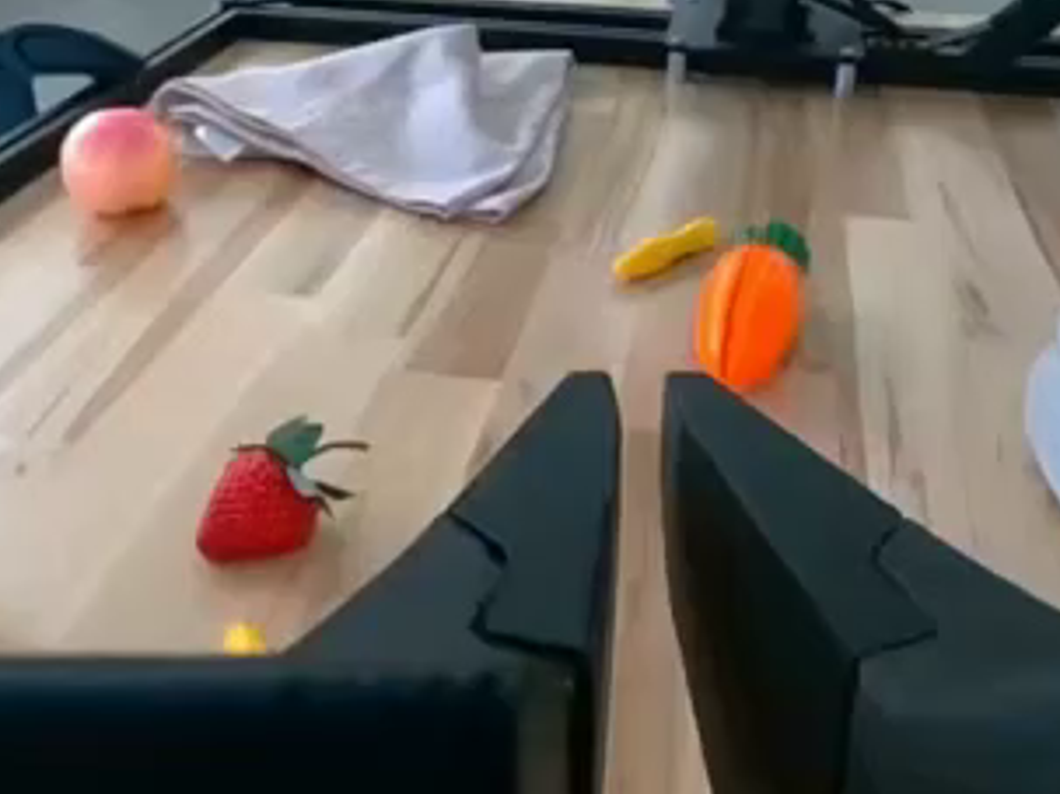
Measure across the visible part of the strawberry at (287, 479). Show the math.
Real size ≈ 4.3 cm
Edges: (248, 558), (316, 424)
Size in pixels = √((316 - 248)² + (558 - 424)²) = 150 px
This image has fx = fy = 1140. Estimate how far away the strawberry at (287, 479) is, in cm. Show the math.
Distance = focal length · real size / size in pixels = 1140 · 4.3 / 150 = 32.7 cm
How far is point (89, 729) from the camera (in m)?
0.034
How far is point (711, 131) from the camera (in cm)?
64.2
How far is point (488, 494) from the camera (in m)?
0.077
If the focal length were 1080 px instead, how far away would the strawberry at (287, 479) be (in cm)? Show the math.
Distance = focal length · real size / size in pixels = 1080 · 4.3 / 150 = 31.0 cm
